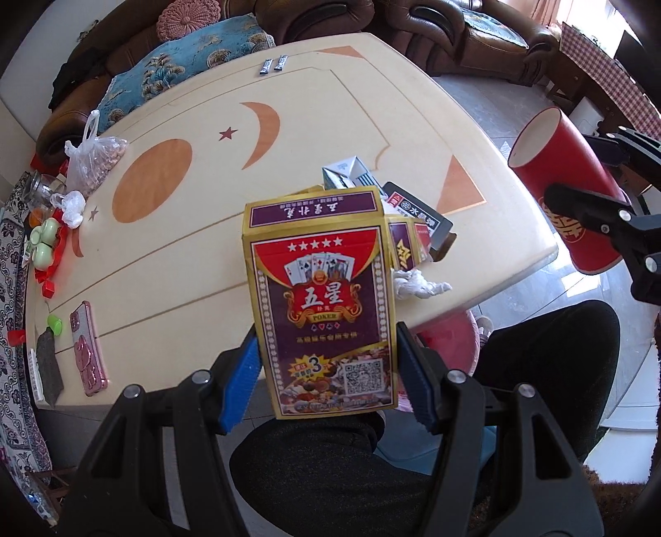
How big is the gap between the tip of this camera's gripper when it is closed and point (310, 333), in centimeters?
3.1

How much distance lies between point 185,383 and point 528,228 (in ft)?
1.46

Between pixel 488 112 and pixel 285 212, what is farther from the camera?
pixel 488 112

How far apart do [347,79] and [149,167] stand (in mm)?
446

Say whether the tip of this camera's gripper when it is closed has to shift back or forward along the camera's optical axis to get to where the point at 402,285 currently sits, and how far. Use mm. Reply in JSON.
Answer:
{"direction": "forward", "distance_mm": 129}

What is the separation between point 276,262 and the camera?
101mm

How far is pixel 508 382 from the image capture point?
1.328 ft

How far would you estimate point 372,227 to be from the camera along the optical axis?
9.9cm

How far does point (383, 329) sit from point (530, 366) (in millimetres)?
479

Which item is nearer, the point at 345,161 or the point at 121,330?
the point at 345,161

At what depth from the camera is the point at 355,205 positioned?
10.2 centimetres

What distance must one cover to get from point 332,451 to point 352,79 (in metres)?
0.66

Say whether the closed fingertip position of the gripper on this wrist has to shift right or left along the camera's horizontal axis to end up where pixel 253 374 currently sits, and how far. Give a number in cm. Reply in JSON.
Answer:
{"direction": "left", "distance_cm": 3.1}

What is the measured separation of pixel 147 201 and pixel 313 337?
0.43 m

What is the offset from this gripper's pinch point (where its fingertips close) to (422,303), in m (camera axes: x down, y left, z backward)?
(0.011, -0.109, -0.155)

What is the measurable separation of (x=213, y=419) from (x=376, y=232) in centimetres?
8.9

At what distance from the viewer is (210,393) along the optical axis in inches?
2.73

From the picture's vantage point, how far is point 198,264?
31.4 cm

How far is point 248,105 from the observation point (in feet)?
1.38

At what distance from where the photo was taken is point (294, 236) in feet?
0.33

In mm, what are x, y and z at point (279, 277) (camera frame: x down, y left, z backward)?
(5, 21, -101)

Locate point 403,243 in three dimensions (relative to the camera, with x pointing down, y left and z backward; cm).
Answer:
(-0.9, -3.1, -10.6)

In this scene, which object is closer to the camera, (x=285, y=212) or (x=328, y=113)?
(x=285, y=212)

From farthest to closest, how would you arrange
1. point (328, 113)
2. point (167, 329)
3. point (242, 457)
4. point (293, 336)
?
point (328, 113) > point (167, 329) > point (242, 457) > point (293, 336)

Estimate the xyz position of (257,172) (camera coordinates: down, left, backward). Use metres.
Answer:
(-0.142, 0.111, -0.357)

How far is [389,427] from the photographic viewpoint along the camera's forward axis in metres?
0.63

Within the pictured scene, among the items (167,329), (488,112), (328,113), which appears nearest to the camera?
(167,329)
